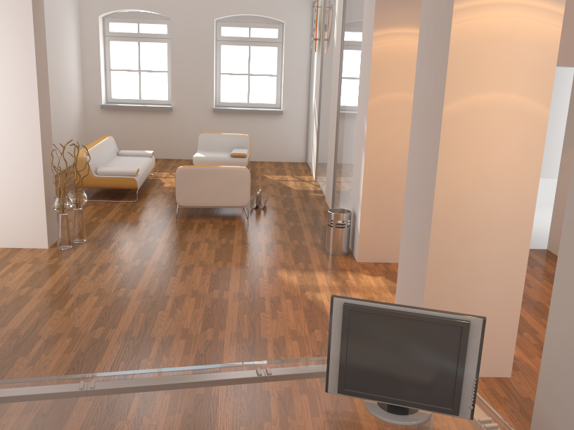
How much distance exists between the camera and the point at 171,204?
8434mm

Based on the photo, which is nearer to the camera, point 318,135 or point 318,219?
point 318,219

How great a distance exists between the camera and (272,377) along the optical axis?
2.45 meters

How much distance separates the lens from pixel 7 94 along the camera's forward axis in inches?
235

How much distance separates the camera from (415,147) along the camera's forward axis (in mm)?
4209

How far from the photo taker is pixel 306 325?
4.75 meters

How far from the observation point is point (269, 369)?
251 centimetres

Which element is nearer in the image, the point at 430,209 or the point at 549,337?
the point at 549,337

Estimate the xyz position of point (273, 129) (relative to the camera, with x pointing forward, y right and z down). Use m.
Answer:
(12.13, -0.27, -1.65)

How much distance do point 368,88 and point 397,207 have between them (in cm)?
120

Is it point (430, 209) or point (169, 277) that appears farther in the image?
point (169, 277)

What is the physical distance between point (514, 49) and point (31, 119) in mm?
4507

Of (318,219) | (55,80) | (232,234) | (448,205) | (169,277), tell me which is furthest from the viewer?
(55,80)

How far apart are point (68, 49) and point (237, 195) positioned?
5.14m

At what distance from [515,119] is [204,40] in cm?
891

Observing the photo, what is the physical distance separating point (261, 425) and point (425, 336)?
2.09 feet

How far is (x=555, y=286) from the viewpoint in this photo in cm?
225

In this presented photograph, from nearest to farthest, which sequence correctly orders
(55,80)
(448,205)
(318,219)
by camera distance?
(448,205)
(318,219)
(55,80)

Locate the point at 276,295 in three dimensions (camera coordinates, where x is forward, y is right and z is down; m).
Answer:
(5.34, -0.09, 0.69)

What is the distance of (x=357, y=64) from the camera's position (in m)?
6.70

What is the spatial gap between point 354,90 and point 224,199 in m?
2.10

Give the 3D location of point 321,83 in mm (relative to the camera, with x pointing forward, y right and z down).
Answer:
(10157, 552, -2123)

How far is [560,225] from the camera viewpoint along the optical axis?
22.1 feet
